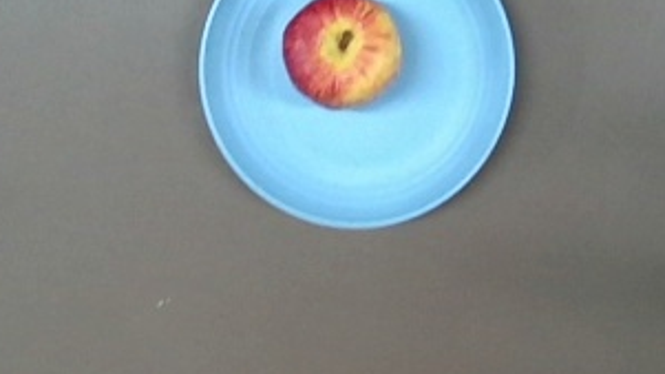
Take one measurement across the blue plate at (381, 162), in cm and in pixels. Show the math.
Real size ~ 19.8 cm
Opposite edges: (199, 68), (513, 68)
Size in pixels = 513 - 199 = 314 px
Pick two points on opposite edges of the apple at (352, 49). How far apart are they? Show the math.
Real size ~ 6.8 cm
Opposite edges: (283, 49), (400, 49)
Size in pixels = 400 - 283 = 117 px
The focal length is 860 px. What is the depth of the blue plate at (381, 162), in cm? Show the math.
Distance from the camera = focal length * real size / size in pixels = 860 * 19.8 / 314 = 54.2 cm
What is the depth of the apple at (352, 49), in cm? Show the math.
Distance from the camera = focal length * real size / size in pixels = 860 * 6.8 / 117 = 50.0 cm
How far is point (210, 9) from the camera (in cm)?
53.8
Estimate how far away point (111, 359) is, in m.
0.618
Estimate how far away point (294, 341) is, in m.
0.602
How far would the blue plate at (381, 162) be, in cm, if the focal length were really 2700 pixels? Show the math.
Distance from the camera = focal length * real size / size in pixels = 2700 * 19.8 / 314 = 170.3 cm
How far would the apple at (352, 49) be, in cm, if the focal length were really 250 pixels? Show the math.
Distance from the camera = focal length * real size / size in pixels = 250 * 6.8 / 117 = 14.5 cm
